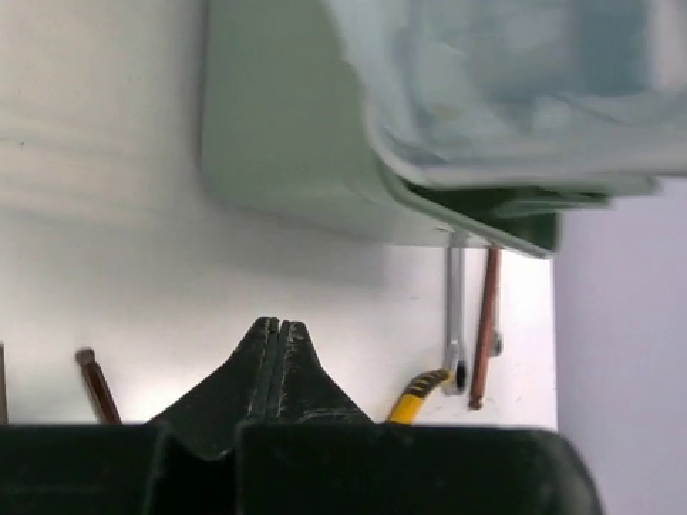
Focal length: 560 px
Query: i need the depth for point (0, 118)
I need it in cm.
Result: 18.5cm
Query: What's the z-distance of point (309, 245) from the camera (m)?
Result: 0.327m
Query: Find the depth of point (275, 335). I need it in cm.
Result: 12.9cm
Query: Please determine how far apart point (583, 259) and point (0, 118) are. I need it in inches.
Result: 29.1in
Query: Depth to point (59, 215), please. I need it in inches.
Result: 7.9in
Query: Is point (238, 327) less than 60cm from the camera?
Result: Yes
